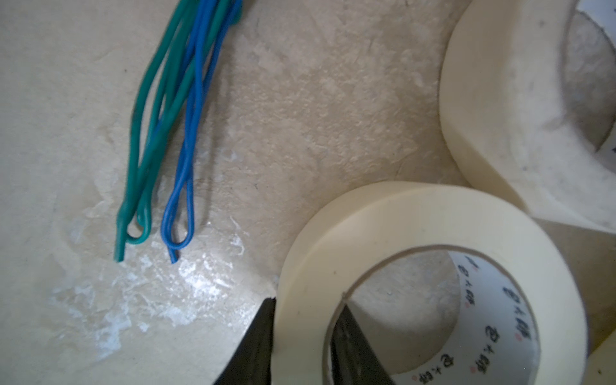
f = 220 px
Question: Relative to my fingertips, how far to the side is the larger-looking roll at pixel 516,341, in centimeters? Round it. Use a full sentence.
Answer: Laterally, the larger-looking roll at pixel 516,341 lies away from the gripper tips by 8 centimetres right.

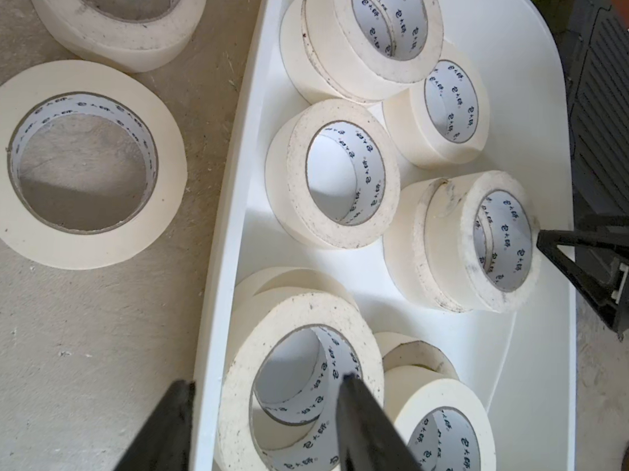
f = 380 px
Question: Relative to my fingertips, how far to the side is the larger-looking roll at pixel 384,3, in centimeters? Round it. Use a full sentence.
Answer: Laterally, the larger-looking roll at pixel 384,3 lies away from the gripper tips by 10 centimetres right.

